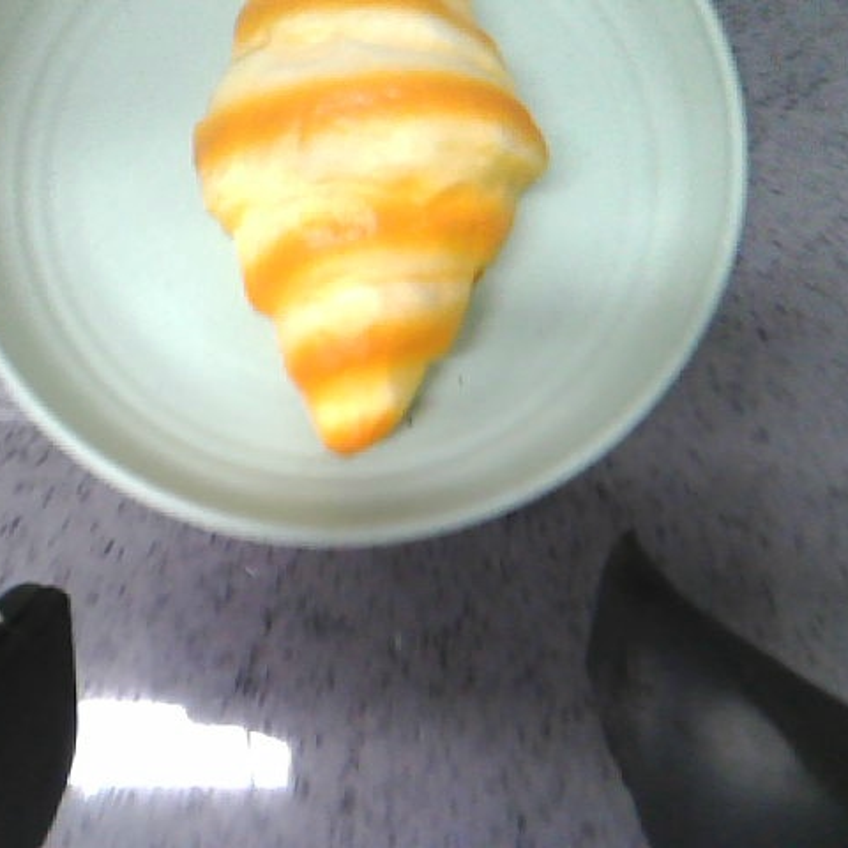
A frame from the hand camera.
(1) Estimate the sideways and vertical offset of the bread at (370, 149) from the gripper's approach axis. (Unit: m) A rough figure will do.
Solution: Right 0.01 m and up 0.06 m.
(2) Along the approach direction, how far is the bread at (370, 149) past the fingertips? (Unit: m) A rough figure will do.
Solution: Roughly 0.10 m.
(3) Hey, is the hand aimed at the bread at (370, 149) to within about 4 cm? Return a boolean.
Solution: false
